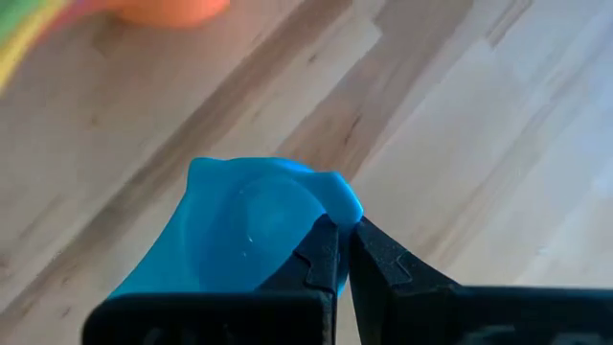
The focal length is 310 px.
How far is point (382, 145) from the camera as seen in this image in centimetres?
18.2

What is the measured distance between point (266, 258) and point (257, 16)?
0.124m

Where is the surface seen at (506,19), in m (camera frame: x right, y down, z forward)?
(0.122, -0.097, 0.194)

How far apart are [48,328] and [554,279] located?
30.7 centimetres

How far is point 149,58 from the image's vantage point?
154 mm

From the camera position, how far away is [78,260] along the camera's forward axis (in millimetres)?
153

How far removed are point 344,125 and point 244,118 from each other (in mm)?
55

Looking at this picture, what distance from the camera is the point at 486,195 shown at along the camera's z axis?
19.9 cm

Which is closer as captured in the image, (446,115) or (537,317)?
(537,317)

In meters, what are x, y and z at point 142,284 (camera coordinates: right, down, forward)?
(-0.074, 0.048, 0.134)

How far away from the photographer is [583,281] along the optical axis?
22.1 centimetres

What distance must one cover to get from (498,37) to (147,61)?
0.675 feet

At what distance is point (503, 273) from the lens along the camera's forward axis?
0.206 m

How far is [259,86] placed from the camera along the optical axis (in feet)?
0.543

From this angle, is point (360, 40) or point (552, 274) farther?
point (552, 274)

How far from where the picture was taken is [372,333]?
71 millimetres

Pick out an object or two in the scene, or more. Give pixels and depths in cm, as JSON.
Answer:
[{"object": "teal cup", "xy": [251, 230], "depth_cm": 11.8}]

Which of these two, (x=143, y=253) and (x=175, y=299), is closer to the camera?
(x=175, y=299)
